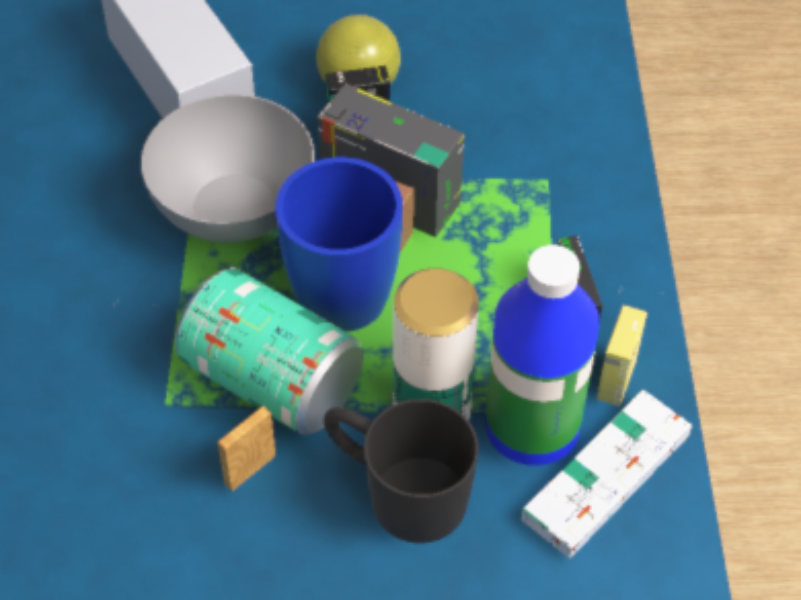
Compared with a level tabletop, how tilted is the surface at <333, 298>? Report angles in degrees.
~84°
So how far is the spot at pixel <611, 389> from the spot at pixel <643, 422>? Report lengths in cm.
~3.2 cm
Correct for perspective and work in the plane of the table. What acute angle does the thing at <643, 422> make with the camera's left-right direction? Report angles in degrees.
~47°
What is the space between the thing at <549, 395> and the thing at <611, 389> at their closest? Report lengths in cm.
~1.8 cm
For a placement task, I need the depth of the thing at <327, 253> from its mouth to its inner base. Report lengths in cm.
~10.1 cm
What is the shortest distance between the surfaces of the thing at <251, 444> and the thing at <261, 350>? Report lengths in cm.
~0.8 cm
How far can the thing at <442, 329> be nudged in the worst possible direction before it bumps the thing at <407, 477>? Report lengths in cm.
~0.5 cm
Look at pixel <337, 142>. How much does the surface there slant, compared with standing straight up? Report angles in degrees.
~0°
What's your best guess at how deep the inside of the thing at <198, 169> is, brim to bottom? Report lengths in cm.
~5.5 cm
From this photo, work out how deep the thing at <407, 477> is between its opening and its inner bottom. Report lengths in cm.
~6.4 cm
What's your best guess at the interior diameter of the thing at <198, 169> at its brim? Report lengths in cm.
~12.3 cm
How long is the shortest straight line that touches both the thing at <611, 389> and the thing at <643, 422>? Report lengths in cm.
~0.7 cm
